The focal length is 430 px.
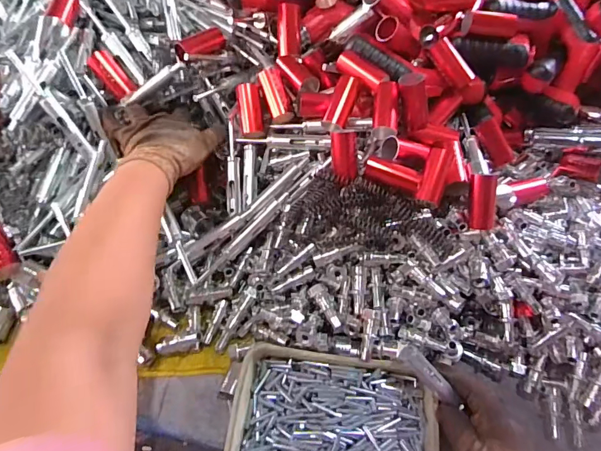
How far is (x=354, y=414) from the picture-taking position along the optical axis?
0.44m

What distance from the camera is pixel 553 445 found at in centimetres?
42.5

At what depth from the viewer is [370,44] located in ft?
1.69

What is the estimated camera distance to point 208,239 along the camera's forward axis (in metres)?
0.51

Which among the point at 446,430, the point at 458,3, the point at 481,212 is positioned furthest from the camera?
the point at 458,3

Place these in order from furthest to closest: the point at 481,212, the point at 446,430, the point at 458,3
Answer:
the point at 458,3, the point at 481,212, the point at 446,430

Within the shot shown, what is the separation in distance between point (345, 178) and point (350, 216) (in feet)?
0.14

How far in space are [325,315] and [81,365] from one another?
0.24 m

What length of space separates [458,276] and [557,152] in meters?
0.27

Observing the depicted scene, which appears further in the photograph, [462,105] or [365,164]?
[462,105]

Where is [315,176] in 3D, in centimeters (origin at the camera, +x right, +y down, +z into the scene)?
(1.9, -5.8, 50.3)

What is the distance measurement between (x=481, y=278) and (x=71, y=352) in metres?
0.38

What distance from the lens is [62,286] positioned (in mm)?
336

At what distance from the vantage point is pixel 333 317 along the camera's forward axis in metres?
0.46

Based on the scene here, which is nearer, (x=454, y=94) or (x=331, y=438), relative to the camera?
(x=331, y=438)

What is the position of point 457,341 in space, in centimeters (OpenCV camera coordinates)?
(17.6, 13.0, 46.3)

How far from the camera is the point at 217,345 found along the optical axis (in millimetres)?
488

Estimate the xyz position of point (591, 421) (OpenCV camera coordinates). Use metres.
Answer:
(0.309, 0.208, 0.427)

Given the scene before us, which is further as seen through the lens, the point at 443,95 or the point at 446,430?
the point at 443,95

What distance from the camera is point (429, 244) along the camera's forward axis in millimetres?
452

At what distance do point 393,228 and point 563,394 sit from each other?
26.0 cm

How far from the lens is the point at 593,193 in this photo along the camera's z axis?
0.53 m

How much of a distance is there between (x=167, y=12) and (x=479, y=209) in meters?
0.48
